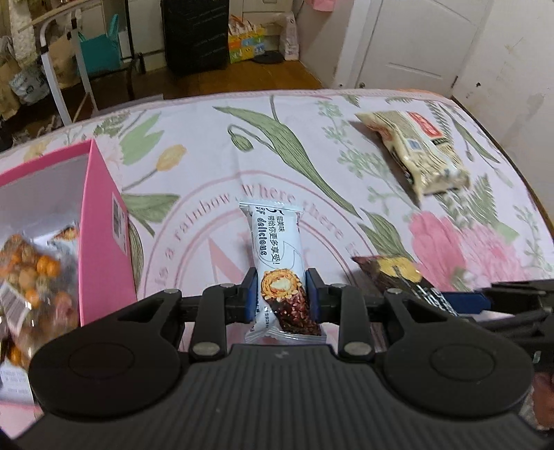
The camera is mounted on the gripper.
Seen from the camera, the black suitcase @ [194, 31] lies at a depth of 105.3 cm.
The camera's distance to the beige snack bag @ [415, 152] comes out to 29.8 cm.
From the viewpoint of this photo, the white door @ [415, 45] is 106.9 cm away.
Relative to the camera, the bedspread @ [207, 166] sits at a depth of 30.1 cm.
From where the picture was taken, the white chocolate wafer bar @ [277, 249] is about 15.4 cm away.
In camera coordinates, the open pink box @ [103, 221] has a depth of 16.4 cm.
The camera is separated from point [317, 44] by 125.0 cm.
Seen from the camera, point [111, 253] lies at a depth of 16.6 cm.
